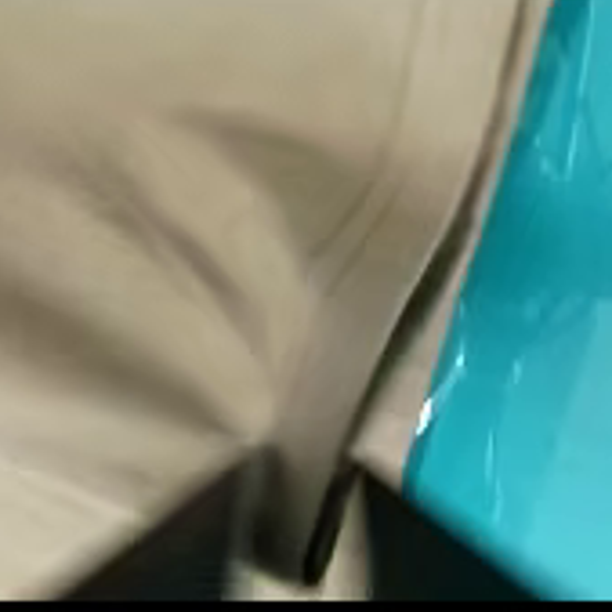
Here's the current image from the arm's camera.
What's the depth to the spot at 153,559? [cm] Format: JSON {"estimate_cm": 11.3}
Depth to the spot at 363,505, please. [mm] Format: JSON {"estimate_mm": 133}
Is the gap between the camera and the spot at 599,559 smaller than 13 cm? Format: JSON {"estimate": false}
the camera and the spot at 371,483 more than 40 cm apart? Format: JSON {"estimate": false}
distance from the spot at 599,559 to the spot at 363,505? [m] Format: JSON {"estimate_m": 0.109}
